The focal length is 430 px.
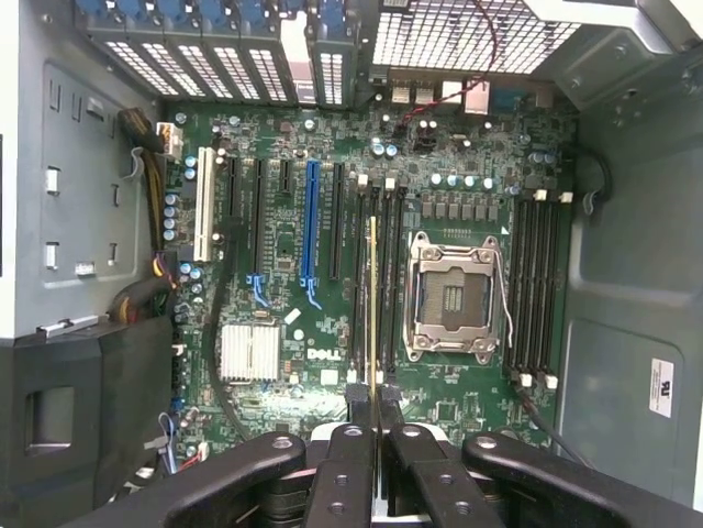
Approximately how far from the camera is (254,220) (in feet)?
1.11

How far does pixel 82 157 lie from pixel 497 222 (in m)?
0.29

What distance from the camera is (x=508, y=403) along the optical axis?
0.35 m

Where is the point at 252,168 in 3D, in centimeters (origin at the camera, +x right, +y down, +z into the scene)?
(-7.7, -7.9, 33.9)

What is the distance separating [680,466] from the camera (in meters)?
0.22

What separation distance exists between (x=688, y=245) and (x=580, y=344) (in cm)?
11.9

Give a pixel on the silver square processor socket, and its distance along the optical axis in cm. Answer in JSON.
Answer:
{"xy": [453, 298], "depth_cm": 34.3}

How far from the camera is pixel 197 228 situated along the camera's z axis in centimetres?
32.7

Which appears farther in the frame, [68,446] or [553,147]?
[553,147]

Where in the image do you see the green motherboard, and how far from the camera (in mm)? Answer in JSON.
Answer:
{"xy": [289, 235], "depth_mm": 342}

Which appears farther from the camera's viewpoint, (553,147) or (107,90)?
(553,147)

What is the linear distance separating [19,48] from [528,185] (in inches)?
12.90

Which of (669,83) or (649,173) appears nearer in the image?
(669,83)

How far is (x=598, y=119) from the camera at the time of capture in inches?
12.34

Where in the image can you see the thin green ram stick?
(374,298)

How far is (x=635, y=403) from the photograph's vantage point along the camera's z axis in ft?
0.86

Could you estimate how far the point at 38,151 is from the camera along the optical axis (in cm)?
20.9

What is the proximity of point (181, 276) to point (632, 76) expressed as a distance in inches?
12.71

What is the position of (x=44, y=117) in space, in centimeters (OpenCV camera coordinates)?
(-15.1, -7.5, 21.0)

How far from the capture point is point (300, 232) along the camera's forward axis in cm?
34.1
